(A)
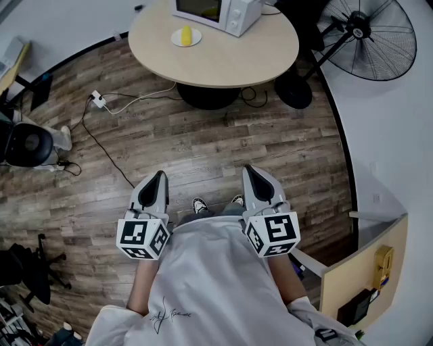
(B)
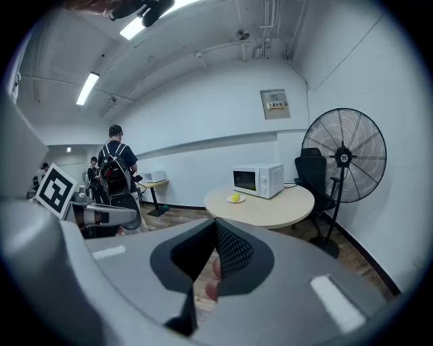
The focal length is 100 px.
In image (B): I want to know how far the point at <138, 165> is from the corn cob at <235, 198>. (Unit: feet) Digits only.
10.2

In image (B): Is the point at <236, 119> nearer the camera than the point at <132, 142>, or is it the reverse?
point at <236, 119>

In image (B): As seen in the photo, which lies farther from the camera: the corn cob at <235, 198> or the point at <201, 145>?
point at <201, 145>

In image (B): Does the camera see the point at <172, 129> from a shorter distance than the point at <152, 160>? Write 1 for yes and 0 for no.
1

